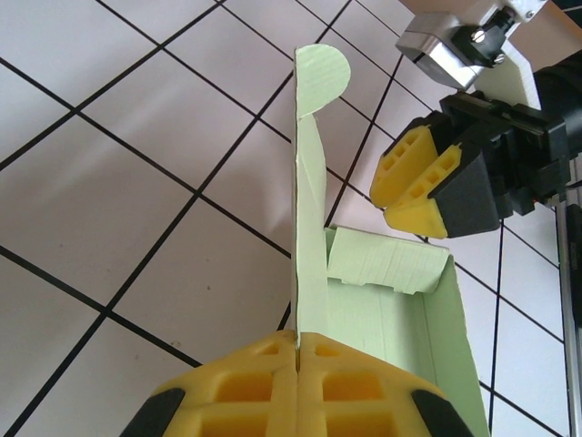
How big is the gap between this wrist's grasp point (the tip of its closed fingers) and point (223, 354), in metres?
0.147

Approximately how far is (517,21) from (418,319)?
21.1 cm

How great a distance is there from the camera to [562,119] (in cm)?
18.9

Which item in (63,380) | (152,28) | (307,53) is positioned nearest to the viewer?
(307,53)

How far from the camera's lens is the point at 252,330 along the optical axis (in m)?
0.240

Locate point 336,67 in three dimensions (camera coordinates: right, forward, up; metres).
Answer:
(0.020, 0.147, 0.063)

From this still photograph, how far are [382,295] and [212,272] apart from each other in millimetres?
138

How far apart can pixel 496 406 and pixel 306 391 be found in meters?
0.326

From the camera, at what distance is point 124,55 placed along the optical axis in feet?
0.934

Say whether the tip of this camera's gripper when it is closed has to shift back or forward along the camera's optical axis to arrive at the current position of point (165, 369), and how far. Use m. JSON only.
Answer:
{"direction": "forward", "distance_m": 0.114}

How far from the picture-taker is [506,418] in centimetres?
30.5

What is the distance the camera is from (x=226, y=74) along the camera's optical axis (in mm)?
326

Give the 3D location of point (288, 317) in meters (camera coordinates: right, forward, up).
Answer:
(0.000, 0.256, -0.069)

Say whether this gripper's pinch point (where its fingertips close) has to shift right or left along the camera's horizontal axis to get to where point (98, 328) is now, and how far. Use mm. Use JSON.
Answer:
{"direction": "left", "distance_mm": 109}

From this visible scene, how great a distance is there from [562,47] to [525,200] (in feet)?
1.670

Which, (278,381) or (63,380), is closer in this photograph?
(278,381)

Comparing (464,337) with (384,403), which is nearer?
(384,403)

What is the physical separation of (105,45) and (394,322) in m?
0.315

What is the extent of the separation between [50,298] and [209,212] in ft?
0.360

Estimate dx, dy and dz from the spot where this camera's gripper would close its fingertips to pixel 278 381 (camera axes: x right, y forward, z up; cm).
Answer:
(-0.3, -2.6, 0.4)

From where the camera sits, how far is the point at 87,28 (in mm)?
279

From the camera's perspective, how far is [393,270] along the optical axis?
275 mm

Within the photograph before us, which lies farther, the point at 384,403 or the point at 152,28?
the point at 152,28

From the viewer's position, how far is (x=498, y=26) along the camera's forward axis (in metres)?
0.183

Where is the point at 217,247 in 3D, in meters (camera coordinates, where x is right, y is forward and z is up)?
(-0.050, 0.253, -0.019)

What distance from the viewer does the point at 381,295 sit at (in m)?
0.290

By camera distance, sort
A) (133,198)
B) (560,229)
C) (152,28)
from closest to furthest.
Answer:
(133,198), (152,28), (560,229)
